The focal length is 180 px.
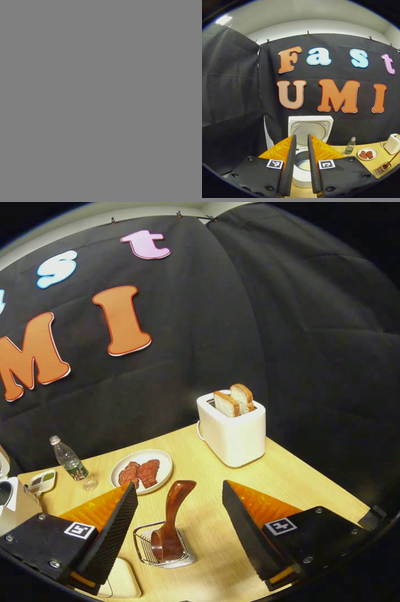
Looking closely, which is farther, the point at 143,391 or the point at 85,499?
the point at 143,391

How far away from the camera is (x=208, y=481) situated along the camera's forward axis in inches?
15.79

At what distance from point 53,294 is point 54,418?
0.58 metres

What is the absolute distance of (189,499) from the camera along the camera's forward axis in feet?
1.16

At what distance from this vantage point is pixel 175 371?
655 mm

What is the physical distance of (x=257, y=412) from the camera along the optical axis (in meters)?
0.37

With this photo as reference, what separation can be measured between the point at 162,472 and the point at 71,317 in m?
0.68

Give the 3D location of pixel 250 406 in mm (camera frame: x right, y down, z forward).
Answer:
(113, 11, 383)

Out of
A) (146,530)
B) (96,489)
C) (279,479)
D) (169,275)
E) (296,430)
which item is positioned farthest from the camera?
(296,430)

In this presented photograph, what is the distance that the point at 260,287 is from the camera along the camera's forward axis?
55.1cm

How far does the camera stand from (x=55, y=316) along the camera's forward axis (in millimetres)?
417

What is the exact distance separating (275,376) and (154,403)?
0.51 metres

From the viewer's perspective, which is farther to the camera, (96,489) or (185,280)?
(185,280)

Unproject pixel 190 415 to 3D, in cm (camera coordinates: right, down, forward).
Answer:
(-3.7, 6.1, 73.6)

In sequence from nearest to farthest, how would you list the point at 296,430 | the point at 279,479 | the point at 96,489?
the point at 279,479
the point at 96,489
the point at 296,430

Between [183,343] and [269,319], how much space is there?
1.195ft

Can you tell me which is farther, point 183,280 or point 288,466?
point 183,280

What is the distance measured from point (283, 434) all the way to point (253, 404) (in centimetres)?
45.9

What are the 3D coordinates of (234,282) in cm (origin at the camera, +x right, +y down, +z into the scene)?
(17.2, -57.8, 59.5)

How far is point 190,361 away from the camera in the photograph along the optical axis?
0.66m

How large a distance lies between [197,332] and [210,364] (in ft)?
0.49

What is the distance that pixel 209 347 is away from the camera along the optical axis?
25.85 inches

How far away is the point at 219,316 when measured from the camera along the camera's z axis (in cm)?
62.6
